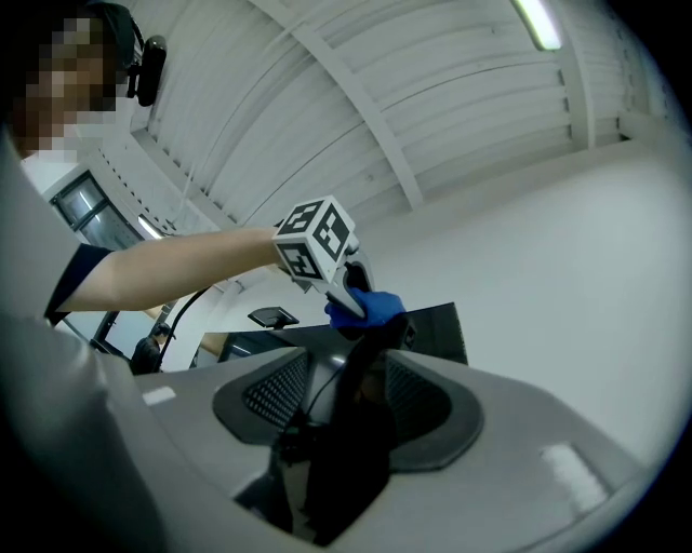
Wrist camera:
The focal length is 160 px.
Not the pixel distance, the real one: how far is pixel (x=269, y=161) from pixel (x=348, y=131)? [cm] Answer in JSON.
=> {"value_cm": 67.9}
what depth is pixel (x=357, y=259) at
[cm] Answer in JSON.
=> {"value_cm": 28.0}
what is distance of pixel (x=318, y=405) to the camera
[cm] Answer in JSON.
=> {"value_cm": 21.5}
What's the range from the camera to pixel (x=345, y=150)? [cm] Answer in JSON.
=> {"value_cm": 102.3}
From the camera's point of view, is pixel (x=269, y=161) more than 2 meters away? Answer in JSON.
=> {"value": false}
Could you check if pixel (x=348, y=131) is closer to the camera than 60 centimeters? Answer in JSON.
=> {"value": false}
